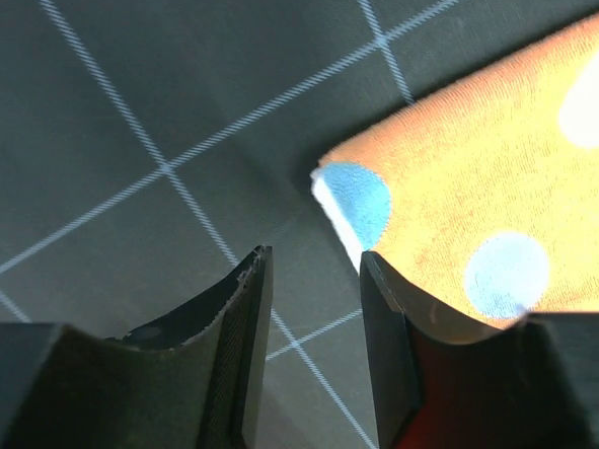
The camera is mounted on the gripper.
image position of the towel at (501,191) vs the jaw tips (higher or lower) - Higher.
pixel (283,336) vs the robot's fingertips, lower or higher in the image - Lower.
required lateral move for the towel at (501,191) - Right.
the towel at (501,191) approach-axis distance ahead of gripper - 3.7 centimetres.
